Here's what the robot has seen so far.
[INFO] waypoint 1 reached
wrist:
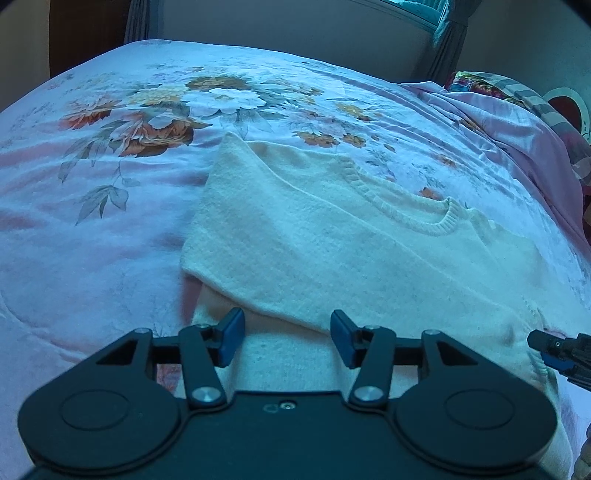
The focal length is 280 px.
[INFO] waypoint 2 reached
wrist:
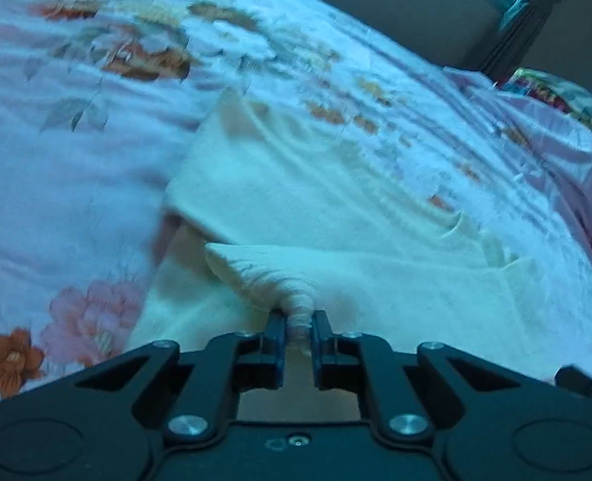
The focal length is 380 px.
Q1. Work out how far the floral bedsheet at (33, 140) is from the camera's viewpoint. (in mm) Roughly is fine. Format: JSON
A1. {"estimate_mm": 205}

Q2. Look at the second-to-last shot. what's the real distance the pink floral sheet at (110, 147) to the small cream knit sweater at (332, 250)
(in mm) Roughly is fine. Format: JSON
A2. {"estimate_mm": 273}

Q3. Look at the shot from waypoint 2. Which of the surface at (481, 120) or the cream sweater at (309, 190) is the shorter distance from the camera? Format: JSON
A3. {"estimate": "cream sweater at (309, 190)"}

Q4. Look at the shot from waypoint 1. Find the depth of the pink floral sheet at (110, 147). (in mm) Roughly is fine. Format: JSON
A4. {"estimate_mm": 255}

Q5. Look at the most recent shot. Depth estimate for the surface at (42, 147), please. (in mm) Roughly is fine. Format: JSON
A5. {"estimate_mm": 206}

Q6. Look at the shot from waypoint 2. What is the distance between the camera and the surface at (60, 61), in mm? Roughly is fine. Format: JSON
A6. {"estimate_mm": 266}

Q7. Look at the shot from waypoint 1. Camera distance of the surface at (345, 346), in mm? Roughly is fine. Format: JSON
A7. {"estimate_mm": 111}

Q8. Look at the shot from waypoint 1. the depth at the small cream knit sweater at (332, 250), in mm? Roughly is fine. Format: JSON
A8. {"estimate_mm": 205}

